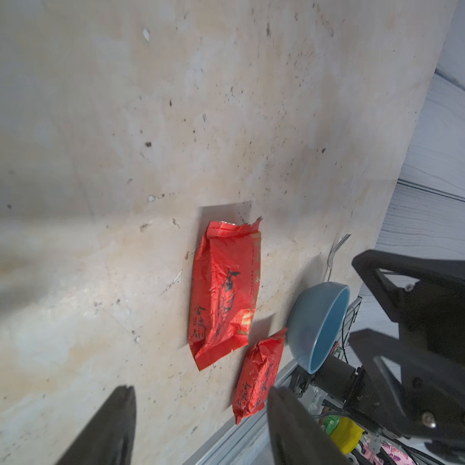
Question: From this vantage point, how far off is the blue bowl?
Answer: Roughly 12.1 inches from the viewpoint.

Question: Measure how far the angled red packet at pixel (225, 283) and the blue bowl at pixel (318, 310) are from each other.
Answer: It's about 7.7 inches.

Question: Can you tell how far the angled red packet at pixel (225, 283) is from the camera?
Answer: Estimated at 6.5 inches.

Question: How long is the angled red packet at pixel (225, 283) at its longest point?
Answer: I'd say 3.9 inches.

